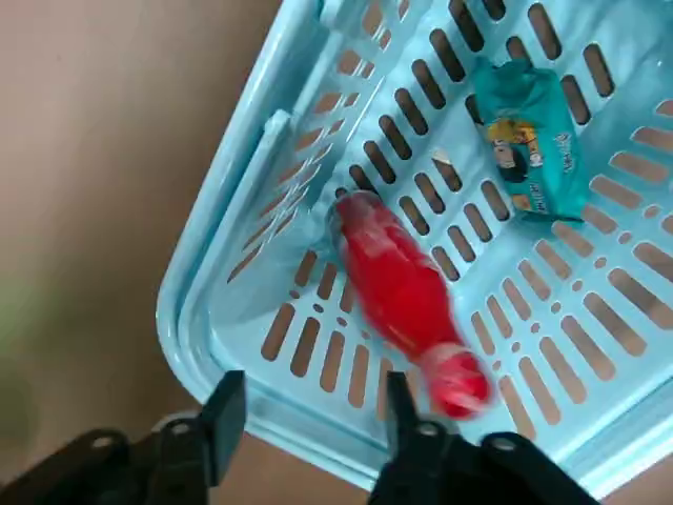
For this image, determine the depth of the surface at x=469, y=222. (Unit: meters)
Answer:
I'd estimate 0.322 m.
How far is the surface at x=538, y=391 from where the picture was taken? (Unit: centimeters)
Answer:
That's 24.1 cm.
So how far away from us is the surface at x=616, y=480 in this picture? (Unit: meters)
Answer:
Roughly 0.193 m.
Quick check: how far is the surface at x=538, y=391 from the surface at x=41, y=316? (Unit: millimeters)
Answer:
The distance is about 468 mm.
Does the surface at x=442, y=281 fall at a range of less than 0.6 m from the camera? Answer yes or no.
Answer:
Yes.
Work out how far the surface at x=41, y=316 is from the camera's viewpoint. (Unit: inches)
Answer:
Roughly 16.7 in.
